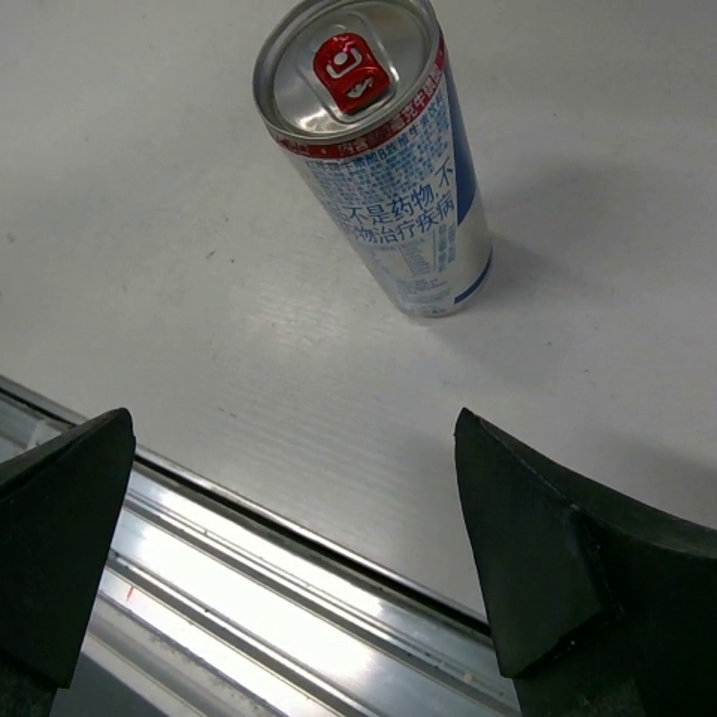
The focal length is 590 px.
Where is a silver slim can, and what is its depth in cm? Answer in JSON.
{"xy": [381, 165], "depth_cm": 15.8}
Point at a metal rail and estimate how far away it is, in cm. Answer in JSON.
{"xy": [271, 598], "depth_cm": 25.5}
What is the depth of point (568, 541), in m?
0.081
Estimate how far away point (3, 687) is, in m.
0.090
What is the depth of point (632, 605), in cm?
6.4
